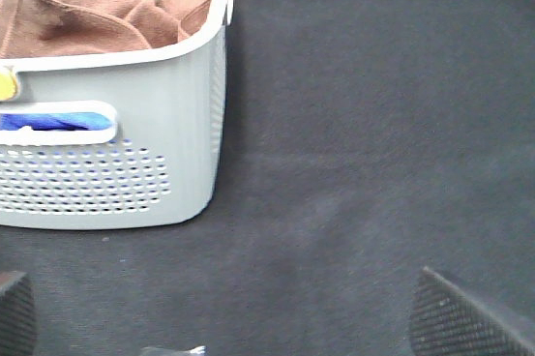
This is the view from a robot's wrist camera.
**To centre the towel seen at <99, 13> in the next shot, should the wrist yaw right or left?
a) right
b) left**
b

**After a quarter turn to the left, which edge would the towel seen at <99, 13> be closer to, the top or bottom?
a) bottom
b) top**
a

